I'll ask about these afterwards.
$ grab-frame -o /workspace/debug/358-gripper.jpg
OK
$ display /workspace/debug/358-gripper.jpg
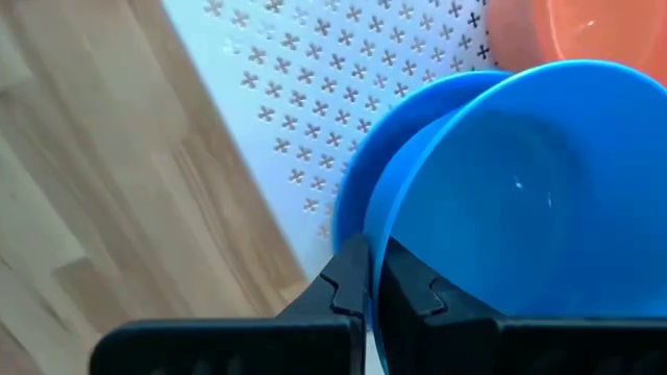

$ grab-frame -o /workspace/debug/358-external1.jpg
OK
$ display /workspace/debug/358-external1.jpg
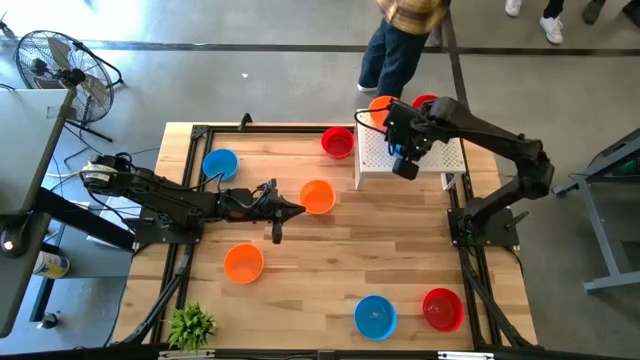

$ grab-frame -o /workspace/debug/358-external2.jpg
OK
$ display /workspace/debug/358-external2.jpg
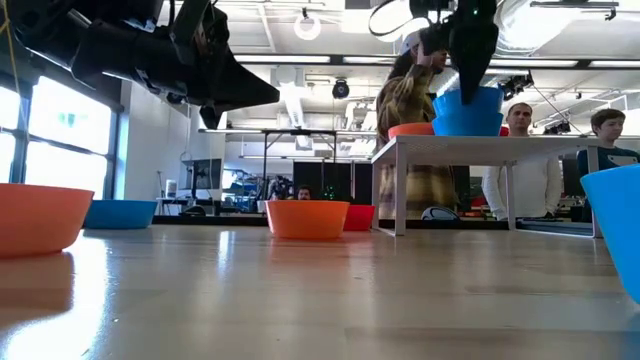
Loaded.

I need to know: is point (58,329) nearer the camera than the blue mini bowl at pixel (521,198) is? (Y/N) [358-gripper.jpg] N
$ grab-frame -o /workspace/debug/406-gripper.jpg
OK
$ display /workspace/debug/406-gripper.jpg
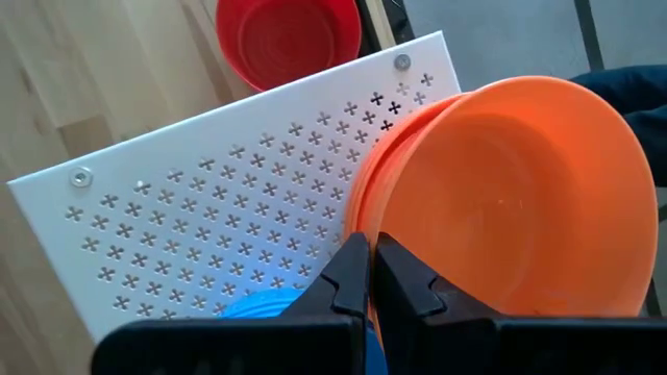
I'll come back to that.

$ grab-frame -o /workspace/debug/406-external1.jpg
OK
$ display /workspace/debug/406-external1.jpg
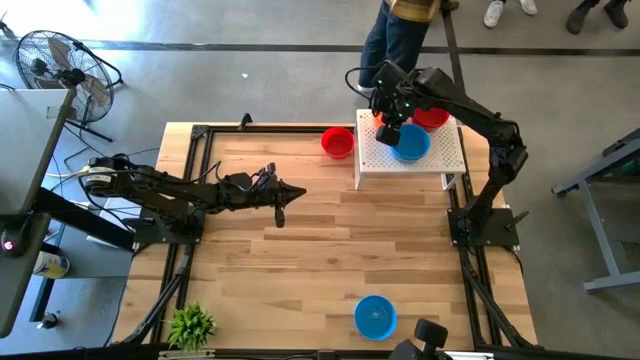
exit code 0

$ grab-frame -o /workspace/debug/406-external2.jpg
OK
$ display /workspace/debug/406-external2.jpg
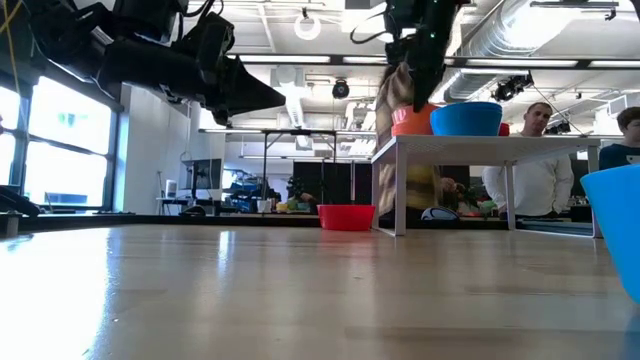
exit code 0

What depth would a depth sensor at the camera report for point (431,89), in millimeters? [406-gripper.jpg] about 199 mm
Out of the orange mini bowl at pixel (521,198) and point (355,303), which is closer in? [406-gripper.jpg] point (355,303)
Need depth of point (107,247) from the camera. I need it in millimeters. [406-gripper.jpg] about 164 mm
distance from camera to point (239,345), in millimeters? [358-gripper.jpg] about 35 mm
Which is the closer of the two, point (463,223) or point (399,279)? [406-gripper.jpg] point (399,279)
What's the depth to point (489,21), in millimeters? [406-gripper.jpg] about 1236 mm
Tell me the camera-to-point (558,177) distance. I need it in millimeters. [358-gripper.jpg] about 138 mm
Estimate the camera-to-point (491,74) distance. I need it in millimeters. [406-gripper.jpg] about 1254 mm
